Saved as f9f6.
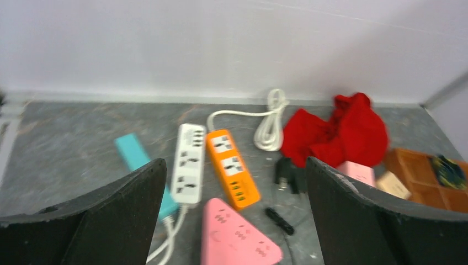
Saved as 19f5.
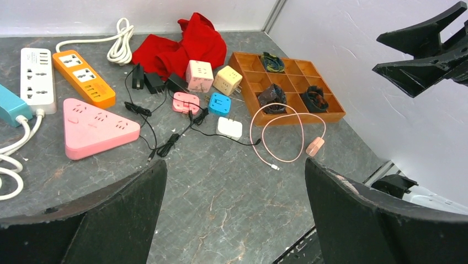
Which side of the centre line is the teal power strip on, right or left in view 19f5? Left
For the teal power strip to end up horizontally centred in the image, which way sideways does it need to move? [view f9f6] Right
